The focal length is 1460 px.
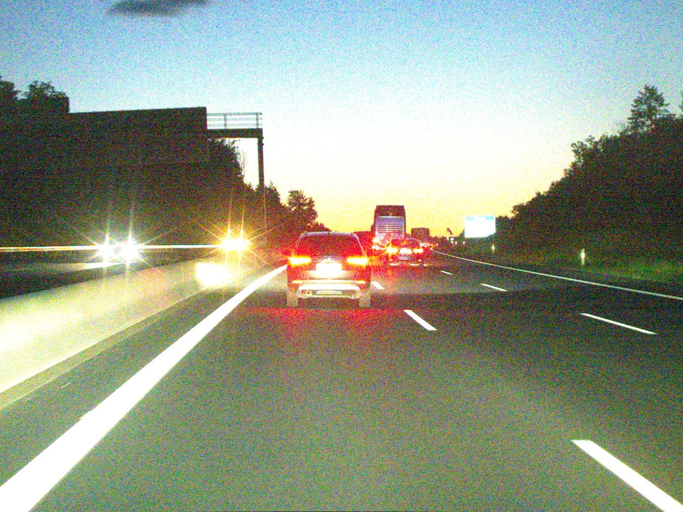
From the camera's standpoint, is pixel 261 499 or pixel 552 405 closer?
pixel 261 499

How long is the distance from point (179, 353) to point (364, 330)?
618cm

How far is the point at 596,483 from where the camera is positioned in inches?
367

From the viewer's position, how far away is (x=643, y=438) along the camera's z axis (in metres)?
11.5

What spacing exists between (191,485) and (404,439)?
2.56m

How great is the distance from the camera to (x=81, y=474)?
368 inches

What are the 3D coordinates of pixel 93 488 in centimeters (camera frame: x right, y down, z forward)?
(-151, 141, 891)

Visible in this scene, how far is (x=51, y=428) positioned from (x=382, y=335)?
1184 centimetres

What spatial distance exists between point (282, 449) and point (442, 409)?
3004mm

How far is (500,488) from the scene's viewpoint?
9085mm

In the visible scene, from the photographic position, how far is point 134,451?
10249mm

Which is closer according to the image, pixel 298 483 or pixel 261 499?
pixel 261 499

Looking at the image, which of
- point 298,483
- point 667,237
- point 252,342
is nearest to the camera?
point 298,483

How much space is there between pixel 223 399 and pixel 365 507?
17.6 ft

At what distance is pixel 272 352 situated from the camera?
18972mm

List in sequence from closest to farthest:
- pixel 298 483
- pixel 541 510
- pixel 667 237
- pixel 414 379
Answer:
pixel 541 510, pixel 298 483, pixel 414 379, pixel 667 237

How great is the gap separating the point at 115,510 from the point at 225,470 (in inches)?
61.8

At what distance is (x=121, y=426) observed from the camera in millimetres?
11636

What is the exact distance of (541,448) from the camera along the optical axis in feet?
35.4

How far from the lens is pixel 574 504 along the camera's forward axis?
28.3 ft

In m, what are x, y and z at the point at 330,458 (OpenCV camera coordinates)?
(-0.08, 1.41, 10.24)

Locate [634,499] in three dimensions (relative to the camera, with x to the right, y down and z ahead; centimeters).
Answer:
(173, 143, 868)
